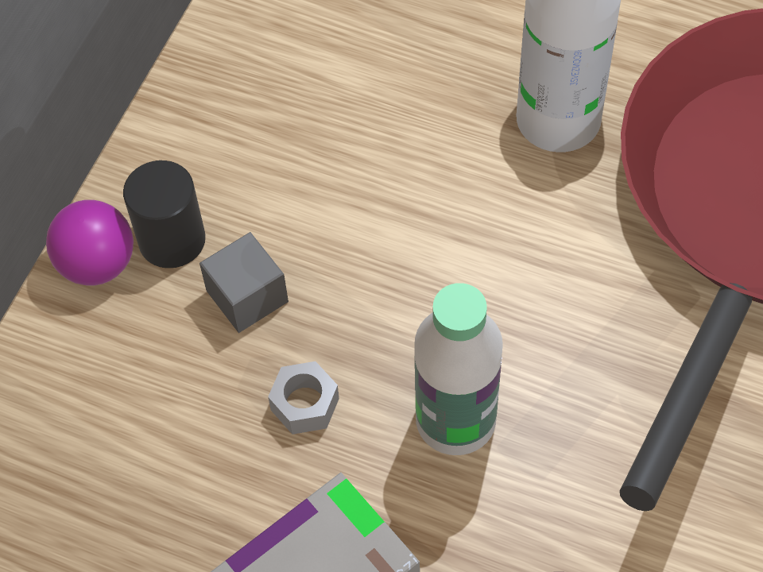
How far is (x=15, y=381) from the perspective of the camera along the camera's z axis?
1.040 metres

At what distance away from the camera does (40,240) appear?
4.269ft

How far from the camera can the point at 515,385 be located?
1.029 metres

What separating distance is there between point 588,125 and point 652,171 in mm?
54

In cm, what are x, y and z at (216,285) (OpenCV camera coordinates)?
(-10.6, 0.0, 102.7)

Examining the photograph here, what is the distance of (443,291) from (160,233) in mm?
232

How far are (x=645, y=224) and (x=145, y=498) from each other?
38.0 centimetres

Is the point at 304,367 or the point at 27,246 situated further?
the point at 27,246

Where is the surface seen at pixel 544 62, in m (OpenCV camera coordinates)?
(0.105, -0.145, 1.036)

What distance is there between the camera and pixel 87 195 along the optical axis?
110.8 centimetres

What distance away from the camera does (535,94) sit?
3.512ft

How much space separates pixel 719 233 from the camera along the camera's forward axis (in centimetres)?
107.6

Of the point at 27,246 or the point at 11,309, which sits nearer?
the point at 11,309

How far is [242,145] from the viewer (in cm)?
112.6

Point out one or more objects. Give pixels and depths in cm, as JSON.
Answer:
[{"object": "bottle", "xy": [457, 372], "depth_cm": 91.1}, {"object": "cylinder", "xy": [164, 214], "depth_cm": 102.4}]

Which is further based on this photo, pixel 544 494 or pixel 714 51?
pixel 714 51

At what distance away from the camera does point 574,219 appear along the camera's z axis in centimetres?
108.9

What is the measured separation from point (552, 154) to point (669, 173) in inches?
3.21
